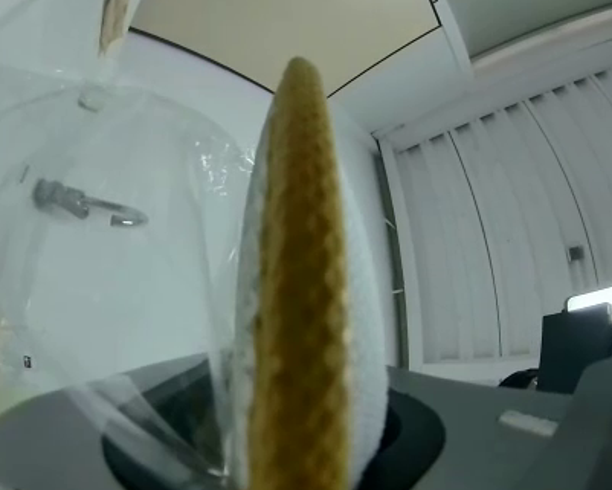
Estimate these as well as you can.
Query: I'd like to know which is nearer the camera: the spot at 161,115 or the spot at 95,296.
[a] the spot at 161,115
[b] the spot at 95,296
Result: [b] the spot at 95,296
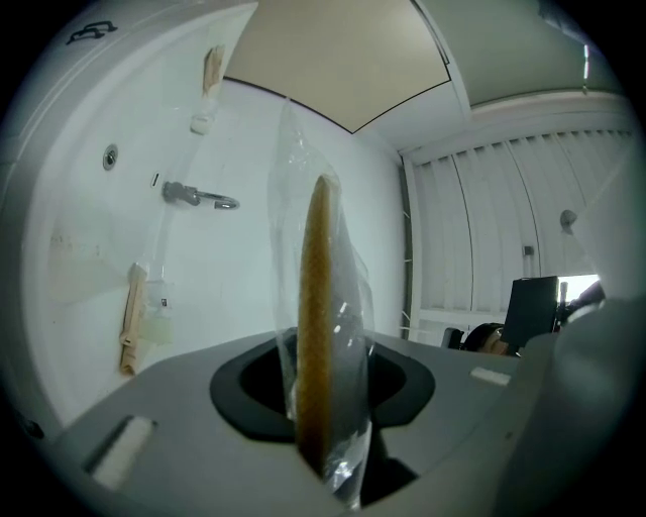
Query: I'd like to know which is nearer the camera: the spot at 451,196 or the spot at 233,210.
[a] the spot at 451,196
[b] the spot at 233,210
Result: [b] the spot at 233,210
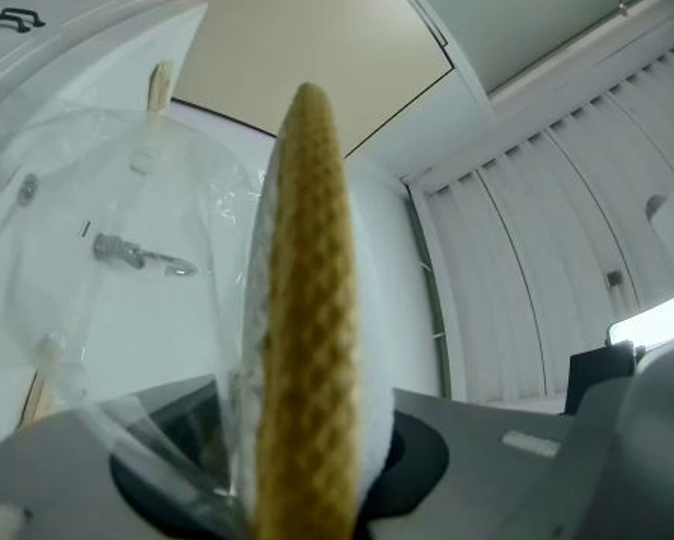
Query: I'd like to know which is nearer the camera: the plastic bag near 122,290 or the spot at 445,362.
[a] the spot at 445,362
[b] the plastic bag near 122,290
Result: [b] the plastic bag near 122,290
